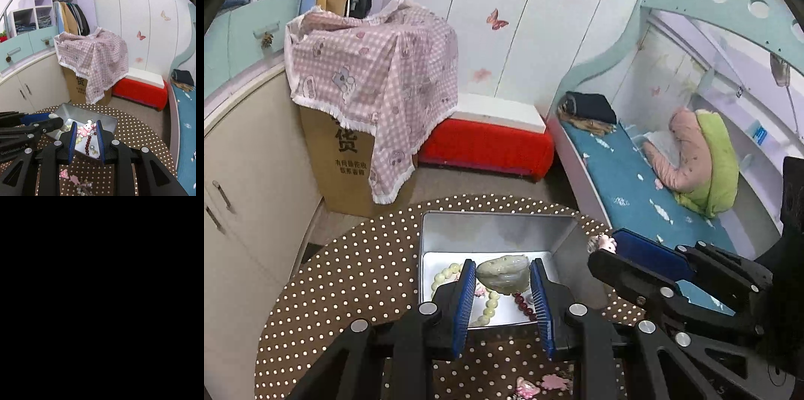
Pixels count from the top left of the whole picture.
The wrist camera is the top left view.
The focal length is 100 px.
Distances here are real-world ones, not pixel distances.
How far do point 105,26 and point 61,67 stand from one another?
874 mm

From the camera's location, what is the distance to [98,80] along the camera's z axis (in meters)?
0.788

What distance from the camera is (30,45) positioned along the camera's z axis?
0.650m

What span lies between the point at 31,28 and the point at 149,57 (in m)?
1.458

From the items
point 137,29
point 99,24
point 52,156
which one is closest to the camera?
point 52,156

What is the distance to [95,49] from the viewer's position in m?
0.680

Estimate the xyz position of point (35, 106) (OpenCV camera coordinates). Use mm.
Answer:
(-608, 80, 805)

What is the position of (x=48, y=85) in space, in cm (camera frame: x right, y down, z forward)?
(-50.1, -13.6, 90.3)

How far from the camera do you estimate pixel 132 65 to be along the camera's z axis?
4.433 ft

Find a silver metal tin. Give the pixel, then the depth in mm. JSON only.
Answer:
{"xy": [103, 117], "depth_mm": 207}

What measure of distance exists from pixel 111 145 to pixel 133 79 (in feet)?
3.903

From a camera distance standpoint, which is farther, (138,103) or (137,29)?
(138,103)

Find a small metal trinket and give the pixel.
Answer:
(84, 194)

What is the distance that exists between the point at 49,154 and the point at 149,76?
136.1cm

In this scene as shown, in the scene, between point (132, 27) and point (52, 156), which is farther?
point (132, 27)

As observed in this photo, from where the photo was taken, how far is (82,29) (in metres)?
1.075

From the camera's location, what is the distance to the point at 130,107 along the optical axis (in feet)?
4.189

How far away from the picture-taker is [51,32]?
2.588ft

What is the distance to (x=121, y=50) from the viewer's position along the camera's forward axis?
1028mm

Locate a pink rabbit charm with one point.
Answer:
(86, 128)

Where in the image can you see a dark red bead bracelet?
(88,142)
